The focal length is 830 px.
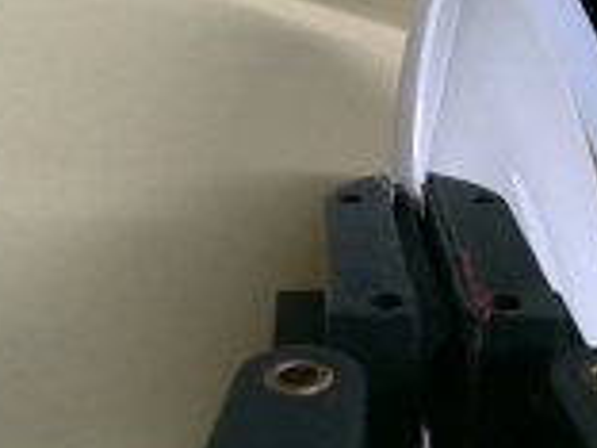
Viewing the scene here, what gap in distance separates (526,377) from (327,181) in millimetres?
136

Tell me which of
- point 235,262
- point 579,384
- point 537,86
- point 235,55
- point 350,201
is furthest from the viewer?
point 537,86

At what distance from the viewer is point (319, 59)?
0.233m

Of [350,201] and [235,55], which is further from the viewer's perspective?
[235,55]

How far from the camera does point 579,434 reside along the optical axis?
6.4 centimetres

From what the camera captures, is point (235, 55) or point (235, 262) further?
point (235, 55)

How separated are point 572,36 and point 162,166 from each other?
40.0cm

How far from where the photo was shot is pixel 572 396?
0.224 feet

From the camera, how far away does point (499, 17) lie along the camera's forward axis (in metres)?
0.207

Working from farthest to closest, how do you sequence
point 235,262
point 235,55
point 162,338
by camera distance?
point 235,55, point 235,262, point 162,338

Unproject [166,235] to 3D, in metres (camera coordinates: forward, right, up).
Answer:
(0.159, -0.025, -0.002)

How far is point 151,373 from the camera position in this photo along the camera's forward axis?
14.3 centimetres

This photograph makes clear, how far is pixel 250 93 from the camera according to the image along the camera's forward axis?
0.658 ft

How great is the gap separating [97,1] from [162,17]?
0.059 feet

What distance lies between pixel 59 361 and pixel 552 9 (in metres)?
0.435

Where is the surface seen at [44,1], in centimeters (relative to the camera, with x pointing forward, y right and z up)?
(15.8, -4.8, 4.2)

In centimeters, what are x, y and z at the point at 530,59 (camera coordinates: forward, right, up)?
(21.8, 6.2, 4.4)

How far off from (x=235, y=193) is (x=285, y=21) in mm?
68

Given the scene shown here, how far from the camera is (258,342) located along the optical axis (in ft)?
0.549

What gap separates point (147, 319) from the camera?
0.482 ft

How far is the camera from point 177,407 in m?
0.145

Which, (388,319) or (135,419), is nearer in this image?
(388,319)
